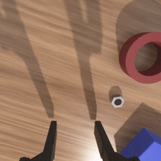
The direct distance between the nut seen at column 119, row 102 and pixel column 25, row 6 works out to 0.140 metres.
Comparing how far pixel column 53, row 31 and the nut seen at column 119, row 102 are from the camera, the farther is the nut seen at column 119, row 102.
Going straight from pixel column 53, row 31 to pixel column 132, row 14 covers 0.078 metres.
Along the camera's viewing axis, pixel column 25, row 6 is 0.129 metres out.
